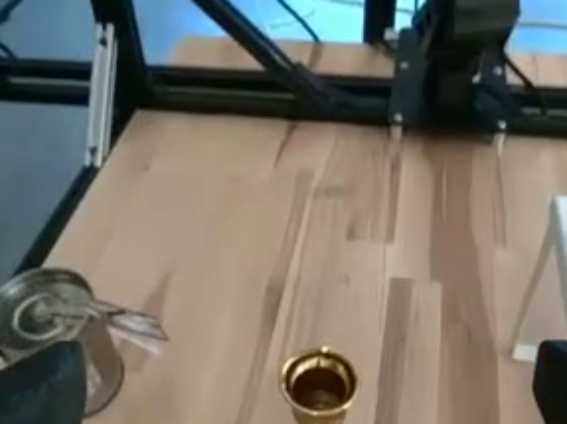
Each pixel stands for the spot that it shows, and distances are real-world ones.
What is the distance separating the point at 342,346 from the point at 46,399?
434 millimetres

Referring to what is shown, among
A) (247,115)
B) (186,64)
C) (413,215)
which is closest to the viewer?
(413,215)

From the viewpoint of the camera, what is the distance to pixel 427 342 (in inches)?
19.84

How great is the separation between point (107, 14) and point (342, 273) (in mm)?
380

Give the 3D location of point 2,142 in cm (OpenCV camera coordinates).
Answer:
(-97.2, -23.8, 219.4)

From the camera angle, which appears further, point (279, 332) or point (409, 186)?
point (409, 186)

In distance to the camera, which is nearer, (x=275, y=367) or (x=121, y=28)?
(x=275, y=367)

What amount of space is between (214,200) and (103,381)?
23.7cm

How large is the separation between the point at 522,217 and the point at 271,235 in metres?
0.235

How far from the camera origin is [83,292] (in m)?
0.438

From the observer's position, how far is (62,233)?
2.023 feet

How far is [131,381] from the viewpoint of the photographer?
48.8cm

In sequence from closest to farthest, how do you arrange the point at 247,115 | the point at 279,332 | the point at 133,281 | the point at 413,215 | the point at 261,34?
the point at 279,332 → the point at 133,281 → the point at 413,215 → the point at 261,34 → the point at 247,115

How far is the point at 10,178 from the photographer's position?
204.9 centimetres

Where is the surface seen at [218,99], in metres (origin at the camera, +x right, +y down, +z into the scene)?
(-0.077, -0.130, 0.754)

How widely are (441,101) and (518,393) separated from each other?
340 mm

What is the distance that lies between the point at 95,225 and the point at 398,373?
0.325 m

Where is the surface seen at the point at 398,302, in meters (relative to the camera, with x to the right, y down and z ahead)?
(0.096, 0.077, 0.536)

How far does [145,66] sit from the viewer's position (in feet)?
2.426

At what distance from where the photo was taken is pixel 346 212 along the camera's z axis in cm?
62.2

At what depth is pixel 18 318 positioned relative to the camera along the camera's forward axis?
430 millimetres

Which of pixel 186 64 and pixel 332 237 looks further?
pixel 186 64

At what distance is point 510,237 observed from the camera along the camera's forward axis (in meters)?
0.587
